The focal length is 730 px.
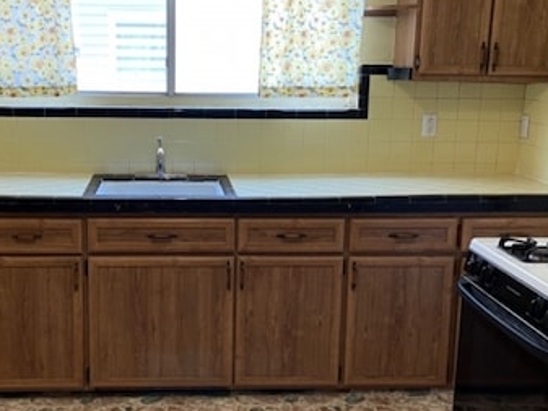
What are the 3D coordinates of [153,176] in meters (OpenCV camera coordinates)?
(-0.59, -0.14, 3.55)

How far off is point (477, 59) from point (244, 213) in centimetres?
131

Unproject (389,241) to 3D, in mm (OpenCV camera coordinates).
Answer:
(493, 155, 3238)

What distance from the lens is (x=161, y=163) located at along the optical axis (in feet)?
11.7

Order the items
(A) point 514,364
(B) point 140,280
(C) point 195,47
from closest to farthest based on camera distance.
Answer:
(A) point 514,364 → (B) point 140,280 → (C) point 195,47

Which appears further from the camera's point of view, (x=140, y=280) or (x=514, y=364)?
(x=140, y=280)

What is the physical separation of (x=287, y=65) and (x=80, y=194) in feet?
4.01

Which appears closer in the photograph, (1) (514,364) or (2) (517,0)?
(1) (514,364)

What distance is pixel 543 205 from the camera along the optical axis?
131 inches

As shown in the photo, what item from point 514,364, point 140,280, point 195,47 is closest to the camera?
point 514,364

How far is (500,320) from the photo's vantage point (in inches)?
87.6

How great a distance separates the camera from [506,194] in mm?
3299

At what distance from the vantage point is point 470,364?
2458 millimetres

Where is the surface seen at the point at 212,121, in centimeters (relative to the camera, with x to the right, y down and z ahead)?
(-31, -42, 365)

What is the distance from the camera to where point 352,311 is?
10.7 feet

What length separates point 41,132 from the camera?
3541 mm

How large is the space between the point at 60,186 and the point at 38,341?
2.27 ft

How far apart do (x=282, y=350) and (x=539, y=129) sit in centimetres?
167

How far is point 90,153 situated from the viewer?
359 centimetres

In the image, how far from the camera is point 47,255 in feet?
9.89

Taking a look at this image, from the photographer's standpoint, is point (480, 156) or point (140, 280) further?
point (480, 156)

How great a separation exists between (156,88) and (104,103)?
0.27m

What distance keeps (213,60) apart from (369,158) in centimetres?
94
